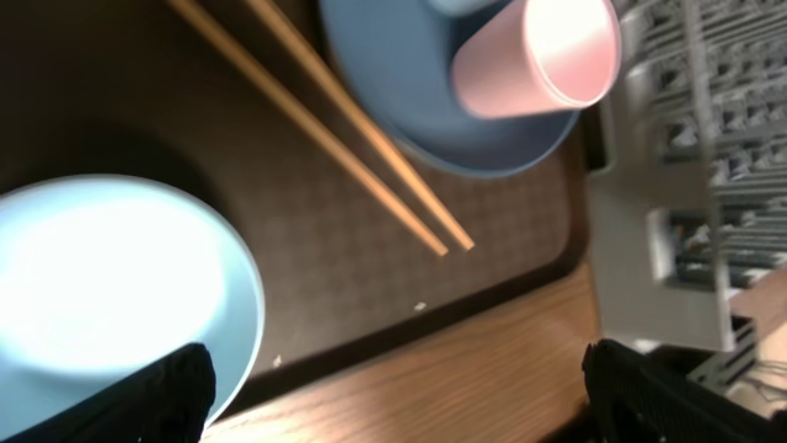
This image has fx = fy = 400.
Query: Compared with the spot now at the image centre, does the pink cup slip out of the picture later or earlier when the camera turns left?
Result: Earlier
Query: Of the two sideways gaps around the pink cup, is the gap to the left border the larger one?
Result: Yes
